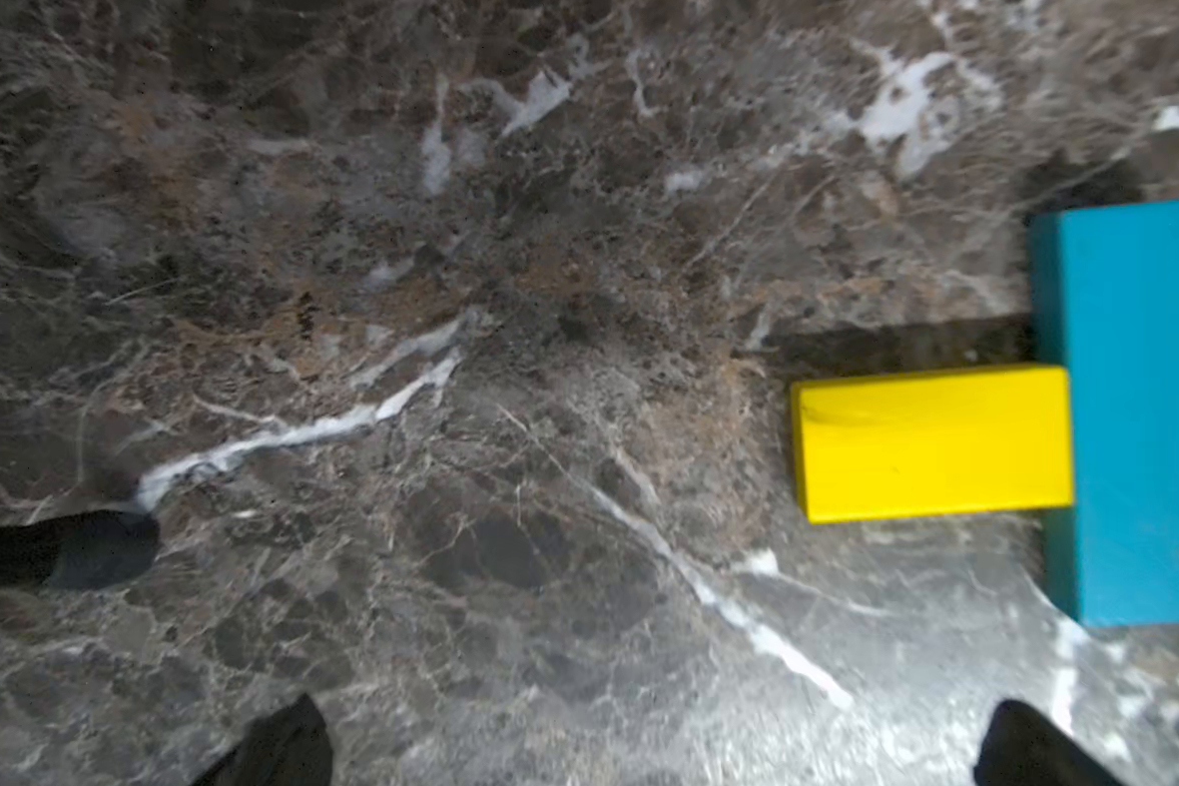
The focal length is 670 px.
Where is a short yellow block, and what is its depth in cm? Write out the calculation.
Location: (934, 441)
Opposite edges: (794, 452), (1072, 434)
Size in the image = sqrt((1072 - 794)**2 + (452 - 434)**2) = 279 px
Physical size ~ 6.3 cm
Depth = focal length * physical size / size in the image = 670 * 6.3 / 279 = 15.1 cm
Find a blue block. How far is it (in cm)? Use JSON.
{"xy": [1120, 414], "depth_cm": 15.1}
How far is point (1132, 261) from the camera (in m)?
0.149
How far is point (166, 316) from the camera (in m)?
0.179
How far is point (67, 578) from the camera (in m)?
0.159
